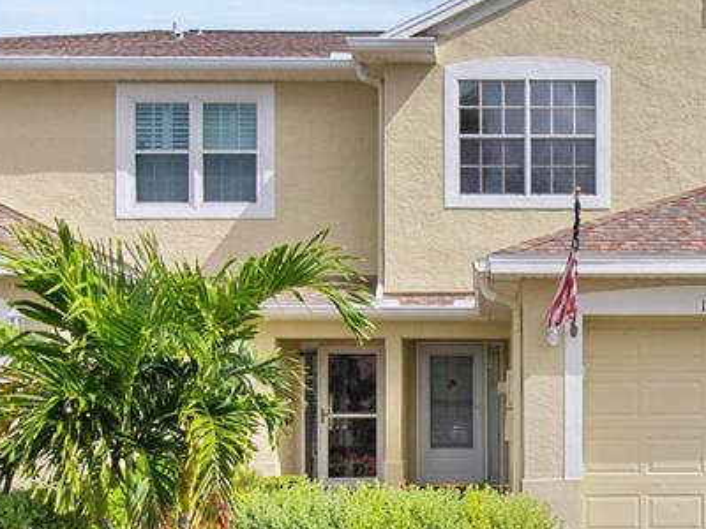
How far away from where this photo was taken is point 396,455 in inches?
574

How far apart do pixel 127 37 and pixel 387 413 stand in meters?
8.03

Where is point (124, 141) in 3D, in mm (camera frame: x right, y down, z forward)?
(-3281, -1745, 16345)

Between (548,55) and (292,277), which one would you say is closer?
(292,277)

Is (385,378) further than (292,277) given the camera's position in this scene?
Yes

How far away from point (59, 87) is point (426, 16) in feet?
18.3

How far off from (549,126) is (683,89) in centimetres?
195

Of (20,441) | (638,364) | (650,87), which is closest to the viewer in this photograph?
(20,441)

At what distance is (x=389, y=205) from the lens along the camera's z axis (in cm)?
1499

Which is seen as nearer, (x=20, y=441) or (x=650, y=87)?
(x=20, y=441)

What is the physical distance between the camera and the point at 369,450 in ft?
51.0

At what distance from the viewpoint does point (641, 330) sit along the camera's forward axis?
474 inches

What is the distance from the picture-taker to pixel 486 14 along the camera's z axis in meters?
15.1

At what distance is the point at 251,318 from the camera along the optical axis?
7857mm

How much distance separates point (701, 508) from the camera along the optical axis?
38.5ft

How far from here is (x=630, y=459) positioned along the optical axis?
1187 cm

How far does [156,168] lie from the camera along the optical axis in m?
16.3

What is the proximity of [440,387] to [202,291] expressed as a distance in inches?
348

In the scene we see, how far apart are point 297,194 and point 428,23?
3108mm

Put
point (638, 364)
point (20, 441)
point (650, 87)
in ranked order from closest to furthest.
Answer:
point (20, 441) → point (638, 364) → point (650, 87)

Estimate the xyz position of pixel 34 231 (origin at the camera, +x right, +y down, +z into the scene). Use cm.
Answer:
(-228, -21, 812)

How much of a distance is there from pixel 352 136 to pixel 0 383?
9.20m

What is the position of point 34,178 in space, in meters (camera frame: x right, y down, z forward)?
(-4.60, -1.20, 16.49)
